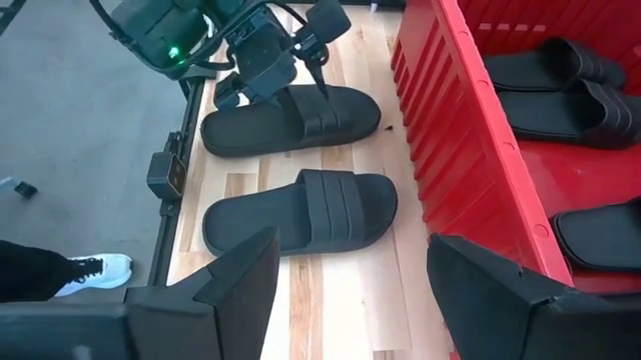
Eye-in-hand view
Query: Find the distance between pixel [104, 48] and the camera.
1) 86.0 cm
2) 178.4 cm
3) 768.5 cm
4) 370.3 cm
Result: 2
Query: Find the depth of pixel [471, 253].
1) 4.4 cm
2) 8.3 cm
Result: 2
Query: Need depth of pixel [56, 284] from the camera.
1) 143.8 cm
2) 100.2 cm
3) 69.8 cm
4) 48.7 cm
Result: 2
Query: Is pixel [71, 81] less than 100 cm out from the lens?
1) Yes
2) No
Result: 2
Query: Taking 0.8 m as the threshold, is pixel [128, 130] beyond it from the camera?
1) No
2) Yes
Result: 2
